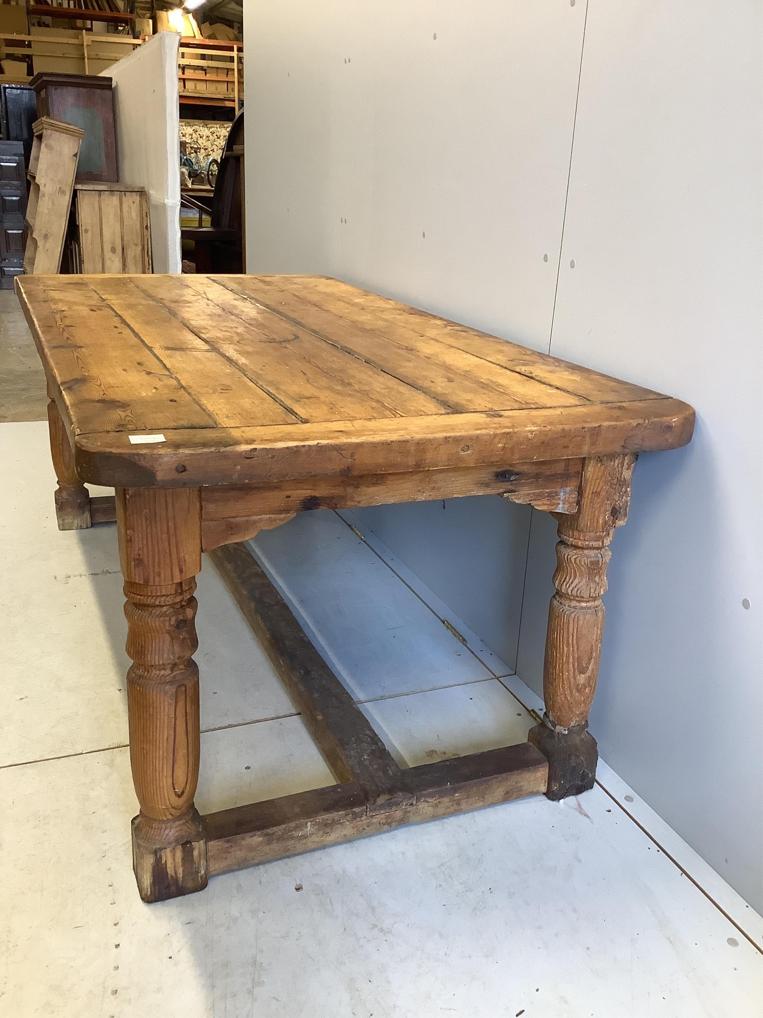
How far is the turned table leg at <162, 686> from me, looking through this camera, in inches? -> 88.3 in.
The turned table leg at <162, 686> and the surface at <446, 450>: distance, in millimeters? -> 597 mm.
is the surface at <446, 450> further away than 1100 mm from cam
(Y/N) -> Y.
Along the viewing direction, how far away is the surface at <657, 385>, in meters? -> 2.516 m.
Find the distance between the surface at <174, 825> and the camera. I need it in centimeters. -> 232.3 cm.
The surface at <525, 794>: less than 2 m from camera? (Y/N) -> N.
